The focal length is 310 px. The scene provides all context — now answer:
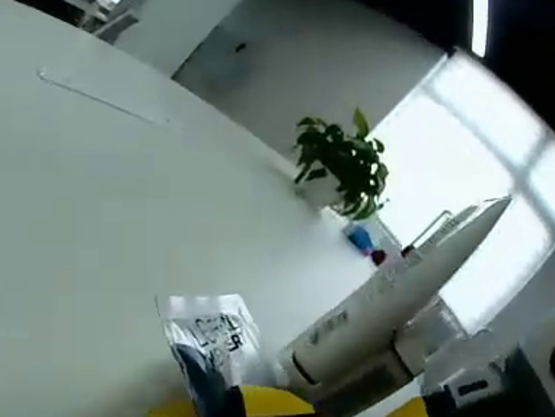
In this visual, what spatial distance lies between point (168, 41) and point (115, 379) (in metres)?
3.082

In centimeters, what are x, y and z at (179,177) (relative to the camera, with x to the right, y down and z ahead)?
(-11.0, -3.7, 34.0)

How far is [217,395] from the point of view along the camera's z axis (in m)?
0.083

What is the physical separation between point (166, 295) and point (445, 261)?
6.34 inches

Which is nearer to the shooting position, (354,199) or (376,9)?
(354,199)

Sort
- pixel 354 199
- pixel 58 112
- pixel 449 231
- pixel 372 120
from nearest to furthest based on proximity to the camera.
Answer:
pixel 449 231
pixel 58 112
pixel 354 199
pixel 372 120

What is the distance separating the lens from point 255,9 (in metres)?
3.267

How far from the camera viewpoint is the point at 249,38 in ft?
10.506

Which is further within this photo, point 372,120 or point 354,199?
point 372,120

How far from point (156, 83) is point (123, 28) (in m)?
1.208

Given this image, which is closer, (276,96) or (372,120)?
(372,120)

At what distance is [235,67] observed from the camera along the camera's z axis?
3.202 meters

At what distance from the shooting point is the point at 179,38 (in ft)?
8.425

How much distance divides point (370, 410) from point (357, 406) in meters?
0.144

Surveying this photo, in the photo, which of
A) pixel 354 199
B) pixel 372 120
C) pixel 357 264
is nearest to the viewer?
pixel 357 264

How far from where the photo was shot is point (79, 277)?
13.1 cm

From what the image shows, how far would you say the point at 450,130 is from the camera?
7.457 feet

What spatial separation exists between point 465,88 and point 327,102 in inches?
52.58

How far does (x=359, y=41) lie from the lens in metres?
2.694

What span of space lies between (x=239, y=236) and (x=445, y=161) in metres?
2.441

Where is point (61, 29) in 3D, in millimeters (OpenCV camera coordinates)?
(-460, -435, 493)

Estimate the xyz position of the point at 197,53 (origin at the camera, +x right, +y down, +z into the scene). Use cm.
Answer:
(-92.0, -199.0, 347.1)

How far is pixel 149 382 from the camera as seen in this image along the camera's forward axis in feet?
0.382
